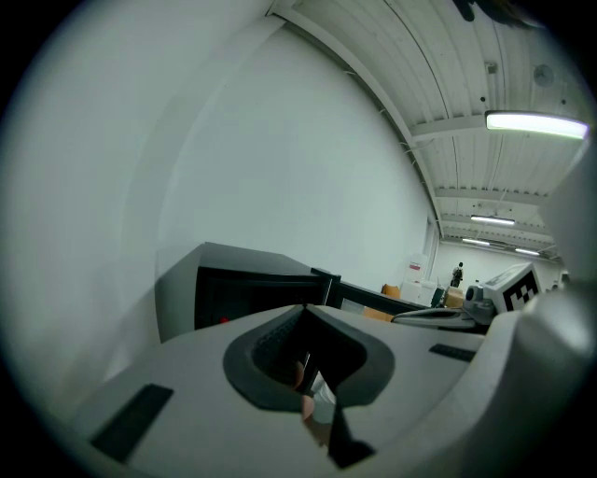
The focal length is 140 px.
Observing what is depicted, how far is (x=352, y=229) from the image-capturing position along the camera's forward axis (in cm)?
103.4

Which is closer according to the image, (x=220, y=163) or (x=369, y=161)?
(x=220, y=163)

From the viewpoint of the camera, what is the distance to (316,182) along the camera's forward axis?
2.624 feet

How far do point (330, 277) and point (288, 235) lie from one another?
388 mm

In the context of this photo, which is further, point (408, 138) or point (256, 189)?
point (408, 138)

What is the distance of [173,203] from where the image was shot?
0.430m

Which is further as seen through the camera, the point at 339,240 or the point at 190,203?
the point at 339,240

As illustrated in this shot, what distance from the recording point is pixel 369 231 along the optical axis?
1.181 metres

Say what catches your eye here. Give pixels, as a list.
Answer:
- fridge (245, 288)

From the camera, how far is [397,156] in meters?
1.398

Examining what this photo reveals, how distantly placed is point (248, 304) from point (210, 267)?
17.19 inches

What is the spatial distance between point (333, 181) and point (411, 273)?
2.039 meters

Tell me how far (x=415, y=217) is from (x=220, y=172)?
2661 mm

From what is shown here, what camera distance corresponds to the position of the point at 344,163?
90.9cm

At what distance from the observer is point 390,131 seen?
1270 mm

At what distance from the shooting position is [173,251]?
45.5cm

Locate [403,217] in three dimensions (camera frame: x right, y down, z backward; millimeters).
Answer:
(1376, -258, -1611)

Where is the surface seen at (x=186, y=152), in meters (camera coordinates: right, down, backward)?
(-0.443, -0.333, -0.414)
